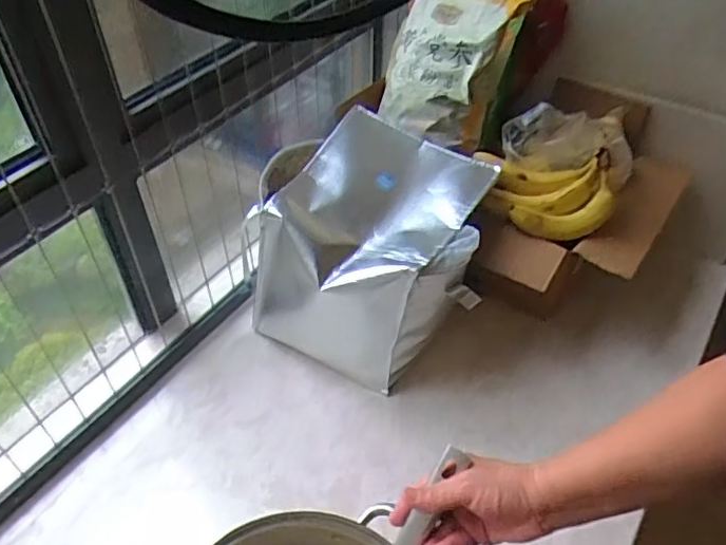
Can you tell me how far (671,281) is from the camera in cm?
114.5

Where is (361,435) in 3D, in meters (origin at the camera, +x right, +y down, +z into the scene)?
(-0.003, 0.256, 0.965)

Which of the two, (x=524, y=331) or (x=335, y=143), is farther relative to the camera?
(x=524, y=331)

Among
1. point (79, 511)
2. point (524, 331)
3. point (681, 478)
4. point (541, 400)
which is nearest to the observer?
point (681, 478)

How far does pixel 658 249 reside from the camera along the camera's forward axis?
110.3cm

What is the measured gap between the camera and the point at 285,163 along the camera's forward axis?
1.083 meters

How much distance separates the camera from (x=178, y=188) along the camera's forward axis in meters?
1.028

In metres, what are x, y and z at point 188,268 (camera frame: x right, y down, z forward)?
(-0.357, -0.008, 1.244)

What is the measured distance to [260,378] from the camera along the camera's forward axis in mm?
1032

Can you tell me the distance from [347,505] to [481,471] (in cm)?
39.7

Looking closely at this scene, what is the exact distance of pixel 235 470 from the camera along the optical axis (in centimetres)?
92.9

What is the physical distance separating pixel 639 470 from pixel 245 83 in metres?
0.813

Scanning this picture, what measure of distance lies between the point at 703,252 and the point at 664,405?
0.804 metres

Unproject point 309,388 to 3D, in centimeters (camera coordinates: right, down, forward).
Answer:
(-8.9, 19.2, 101.5)

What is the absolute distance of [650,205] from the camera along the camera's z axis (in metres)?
1.057

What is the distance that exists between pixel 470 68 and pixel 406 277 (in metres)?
0.395

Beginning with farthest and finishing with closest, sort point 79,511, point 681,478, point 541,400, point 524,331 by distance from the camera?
point 524,331
point 541,400
point 79,511
point 681,478

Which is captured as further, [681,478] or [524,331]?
[524,331]

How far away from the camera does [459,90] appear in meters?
1.020

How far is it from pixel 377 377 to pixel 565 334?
37.3 cm

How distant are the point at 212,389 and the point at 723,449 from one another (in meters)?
0.767

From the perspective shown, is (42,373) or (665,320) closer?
(42,373)

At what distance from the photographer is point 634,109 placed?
1.114 metres
